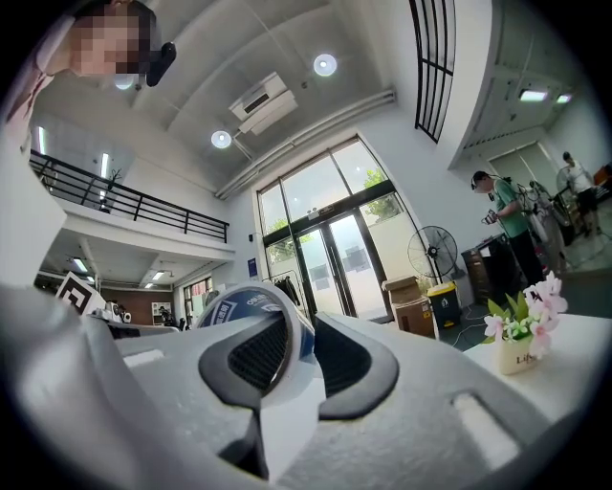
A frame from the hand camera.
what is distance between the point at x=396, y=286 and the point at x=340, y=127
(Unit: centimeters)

398.2 centimeters

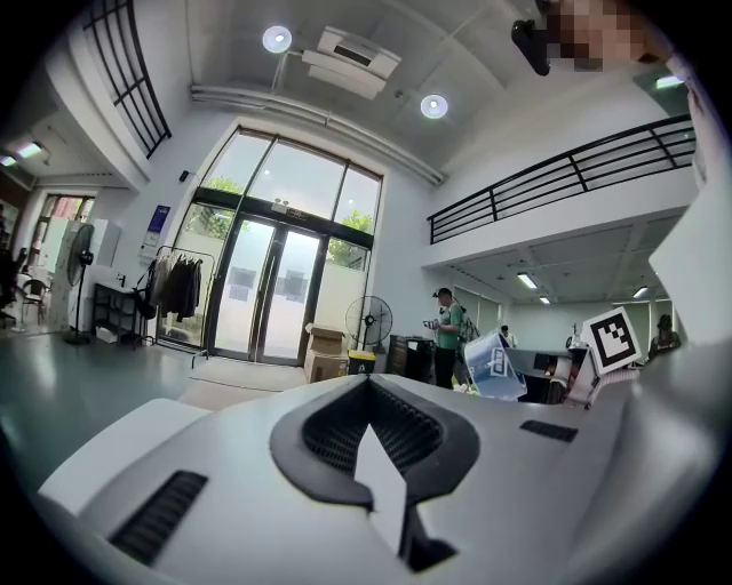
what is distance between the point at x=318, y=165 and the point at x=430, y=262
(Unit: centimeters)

314.8 centimeters

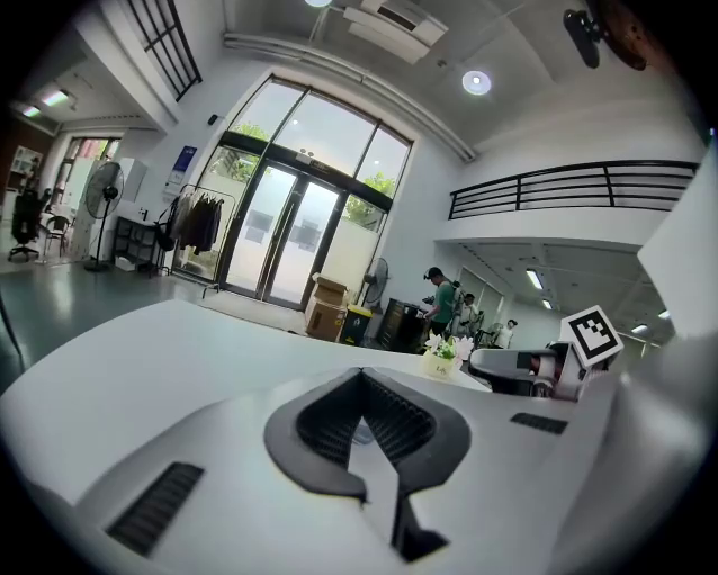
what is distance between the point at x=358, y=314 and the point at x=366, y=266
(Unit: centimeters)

120.1 centimeters

